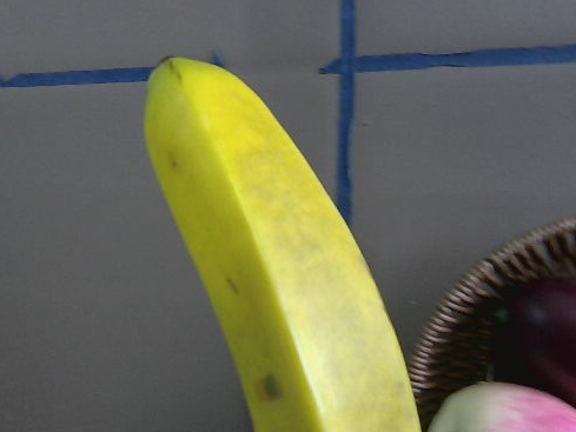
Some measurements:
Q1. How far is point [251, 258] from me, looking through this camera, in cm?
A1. Approx. 12.2 cm.

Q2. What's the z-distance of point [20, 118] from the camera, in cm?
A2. Approx. 41.4 cm.

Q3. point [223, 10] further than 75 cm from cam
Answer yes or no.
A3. No.

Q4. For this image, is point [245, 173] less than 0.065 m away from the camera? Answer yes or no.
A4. No.

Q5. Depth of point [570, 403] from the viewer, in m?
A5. Approx. 0.260 m.

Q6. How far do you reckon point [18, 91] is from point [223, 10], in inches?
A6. Approx. 6.9 in.

